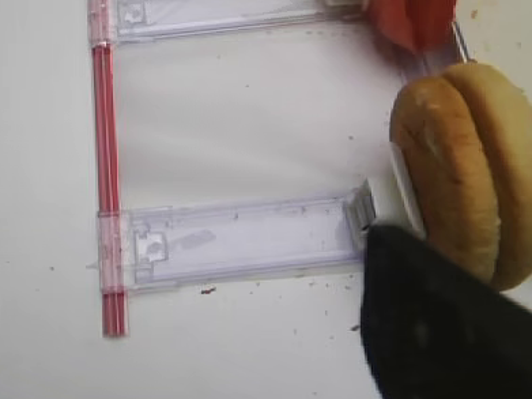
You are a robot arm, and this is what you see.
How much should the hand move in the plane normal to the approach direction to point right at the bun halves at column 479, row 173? 106 millimeters to the right / 32 millimeters down
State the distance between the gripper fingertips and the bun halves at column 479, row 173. about 155 millimeters
